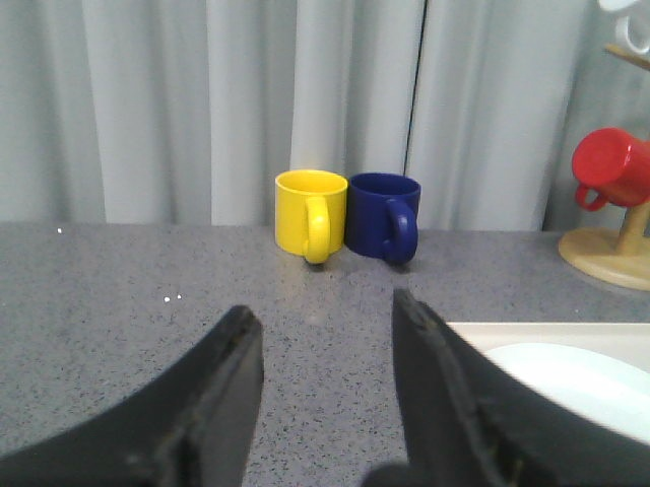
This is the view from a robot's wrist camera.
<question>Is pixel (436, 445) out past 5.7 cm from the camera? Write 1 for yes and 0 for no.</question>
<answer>1</answer>
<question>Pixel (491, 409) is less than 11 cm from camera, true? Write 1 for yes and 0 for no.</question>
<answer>1</answer>
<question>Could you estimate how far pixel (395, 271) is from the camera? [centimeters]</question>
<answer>approximately 58.0 cm</answer>
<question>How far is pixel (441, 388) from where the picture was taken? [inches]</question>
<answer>approximately 3.5 in</answer>
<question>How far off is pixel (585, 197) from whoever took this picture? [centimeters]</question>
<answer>approximately 58.3 cm</answer>
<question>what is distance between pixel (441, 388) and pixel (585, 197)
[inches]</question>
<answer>approximately 22.5 in</answer>
